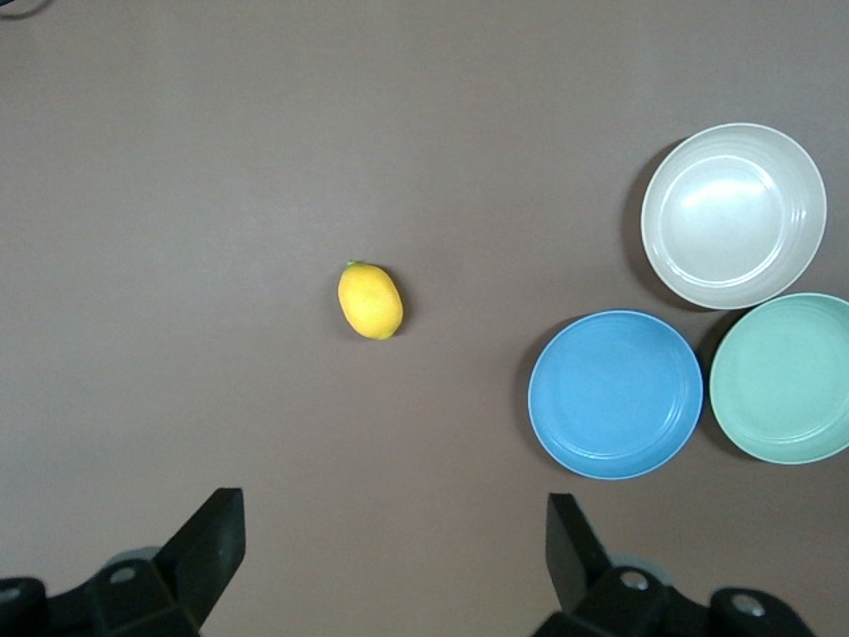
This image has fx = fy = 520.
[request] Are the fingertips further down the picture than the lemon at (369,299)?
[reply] yes
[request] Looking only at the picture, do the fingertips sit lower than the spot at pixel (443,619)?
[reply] no
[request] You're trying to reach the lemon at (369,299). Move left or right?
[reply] left
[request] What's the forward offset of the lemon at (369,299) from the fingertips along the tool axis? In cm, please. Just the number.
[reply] 38.4
